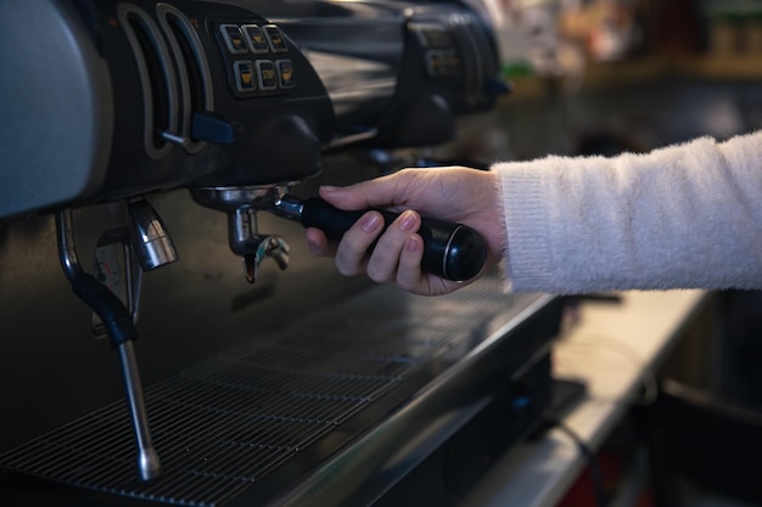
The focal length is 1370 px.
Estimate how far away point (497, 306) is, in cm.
138.9
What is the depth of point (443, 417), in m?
1.179
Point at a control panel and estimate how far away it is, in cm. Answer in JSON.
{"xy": [256, 58], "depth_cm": 100.1}
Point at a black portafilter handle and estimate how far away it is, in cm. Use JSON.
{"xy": [437, 237], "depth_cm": 106.1}
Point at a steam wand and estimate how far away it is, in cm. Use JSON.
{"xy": [117, 338], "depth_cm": 96.1}
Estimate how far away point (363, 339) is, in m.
1.299
